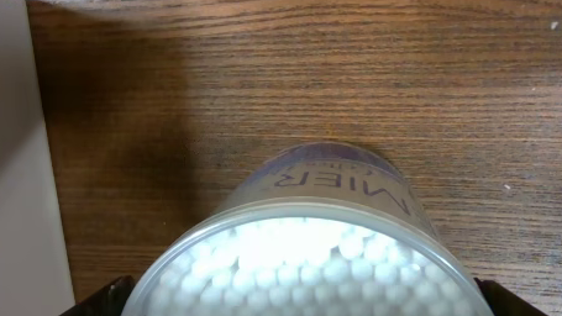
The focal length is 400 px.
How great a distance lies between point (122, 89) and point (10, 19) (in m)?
0.04

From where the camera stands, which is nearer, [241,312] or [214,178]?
[241,312]

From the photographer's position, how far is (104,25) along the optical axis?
155 mm

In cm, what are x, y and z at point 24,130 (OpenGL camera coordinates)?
(-9.5, 1.0, -15.6)

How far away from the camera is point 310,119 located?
0.15m

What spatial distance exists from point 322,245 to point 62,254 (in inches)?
5.83

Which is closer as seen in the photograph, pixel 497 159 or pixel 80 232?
pixel 497 159

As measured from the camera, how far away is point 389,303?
7.0 centimetres

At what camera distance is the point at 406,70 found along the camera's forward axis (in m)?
0.14

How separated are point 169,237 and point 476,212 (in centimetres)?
12.2

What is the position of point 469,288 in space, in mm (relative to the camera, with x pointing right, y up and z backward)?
(33, -23, -68)

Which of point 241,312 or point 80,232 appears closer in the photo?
point 241,312

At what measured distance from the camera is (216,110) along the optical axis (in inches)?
6.09

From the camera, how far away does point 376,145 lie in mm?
148

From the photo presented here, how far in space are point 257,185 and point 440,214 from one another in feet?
0.29

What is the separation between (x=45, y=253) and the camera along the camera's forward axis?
0.544 ft

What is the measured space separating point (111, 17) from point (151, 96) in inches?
1.26

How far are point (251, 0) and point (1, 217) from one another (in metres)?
0.11

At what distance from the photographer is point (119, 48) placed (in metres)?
0.16

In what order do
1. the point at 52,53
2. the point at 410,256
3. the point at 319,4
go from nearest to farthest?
the point at 410,256 < the point at 319,4 < the point at 52,53

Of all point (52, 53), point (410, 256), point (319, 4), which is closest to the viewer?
point (410, 256)

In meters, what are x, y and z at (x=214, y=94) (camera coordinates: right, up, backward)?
(-0.025, 0.024, -0.154)

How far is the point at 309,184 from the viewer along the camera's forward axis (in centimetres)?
8.3
